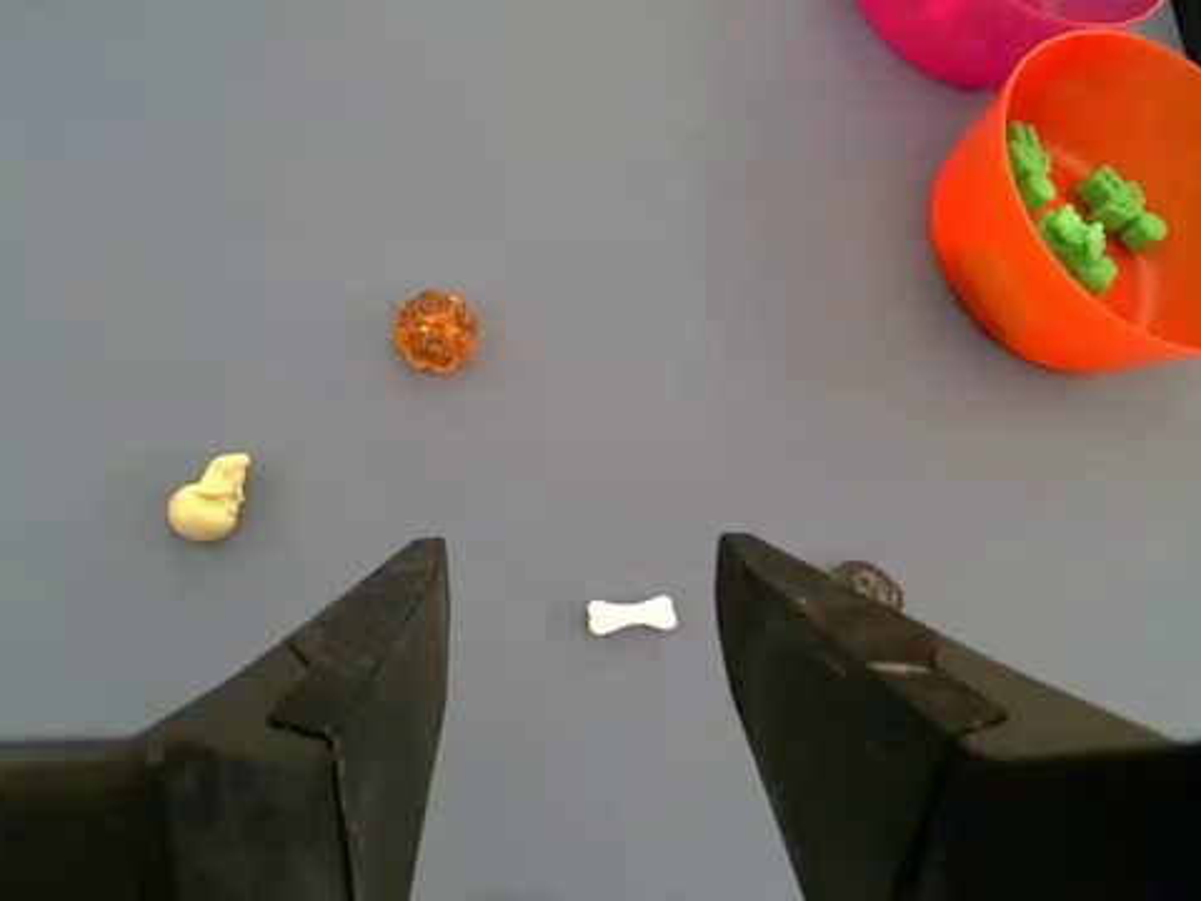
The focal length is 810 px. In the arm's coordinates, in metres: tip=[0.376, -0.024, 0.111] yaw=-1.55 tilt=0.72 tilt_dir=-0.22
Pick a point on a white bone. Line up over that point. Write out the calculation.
White bone: pixel (651, 614)
Going straight down, the gripper lands at: (454, 649)
Error right in the image: about 0.054 m
Error up in the image: about 0.011 m
Image right, in the arm's axes = (cos(yaw), sin(yaw)) = (cos(-1.55), sin(-1.55)) = (0.021, -1.000)
Image up, in the arm's axes = (-sin(yaw), cos(yaw)) = (1.000, 0.021)
Move = error right * image right + error up * image up = 0.054 * (0.021, -1.000) + 0.011 * (1.000, 0.021) = (0.012, -0.054) m
Target = tip + move = (0.376, -0.024) + (0.012, -0.054) = (0.388, -0.078) m
Length of the move = sqrt(0.012^2 + (-0.054)^2) = 0.055 m
Lined up before the move (within 0.02 m)? 0.055 >= 0.02, so no
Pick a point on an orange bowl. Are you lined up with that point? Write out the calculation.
Orange bowl: pixel (1124, 108)
Going straight down, the gripper lands at: (454, 649)
Error right in the image: about 0.237 m
Error up in the image: about 0.192 m
Image right, in the arm's axes = (cos(yaw), sin(yaw)) = (cos(-1.55), sin(-1.55)) = (0.021, -1.000)
Image up, in the arm's axes = (-sin(yaw), cos(yaw)) = (1.000, 0.021)
Move = error right * image right + error up * image up = 0.237 * (0.021, -1.000) + 0.192 * (1.000, 0.021) = (0.197, -0.233) m
Target = tip + move = (0.376, -0.024) + (0.197, -0.233) = (0.573, -0.257) m
Length of the move = sqrt(0.197^2 + (-0.233)^2) = 0.305 m
Lined up (within 0.02 m)? 0.305 >= 0.02, so no
